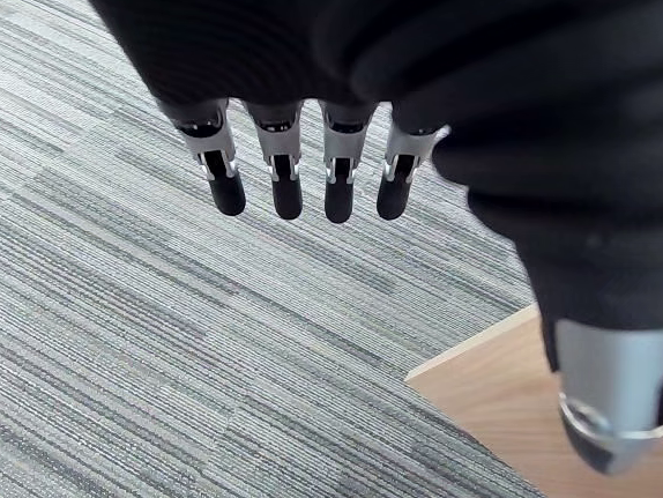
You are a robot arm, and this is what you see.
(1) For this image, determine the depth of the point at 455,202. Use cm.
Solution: 70.5 cm
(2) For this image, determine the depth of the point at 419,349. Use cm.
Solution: 53.1 cm
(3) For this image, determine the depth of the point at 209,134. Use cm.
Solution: 11.6 cm
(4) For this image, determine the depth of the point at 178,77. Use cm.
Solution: 6.8 cm
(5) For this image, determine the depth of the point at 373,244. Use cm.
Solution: 62.1 cm
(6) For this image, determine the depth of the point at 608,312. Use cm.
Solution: 4.6 cm
